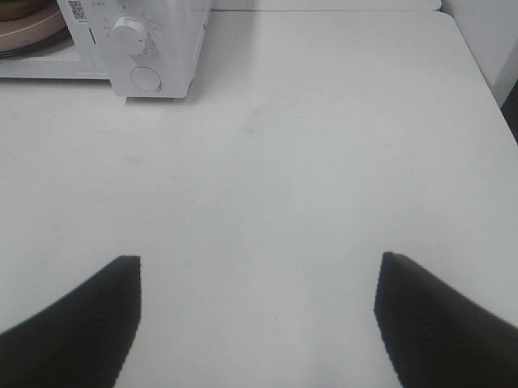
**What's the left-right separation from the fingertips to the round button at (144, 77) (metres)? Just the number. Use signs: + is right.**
-0.132

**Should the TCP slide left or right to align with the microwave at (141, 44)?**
left

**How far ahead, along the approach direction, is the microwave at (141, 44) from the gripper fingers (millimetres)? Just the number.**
372

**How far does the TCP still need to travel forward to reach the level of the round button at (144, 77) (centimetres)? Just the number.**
41.2

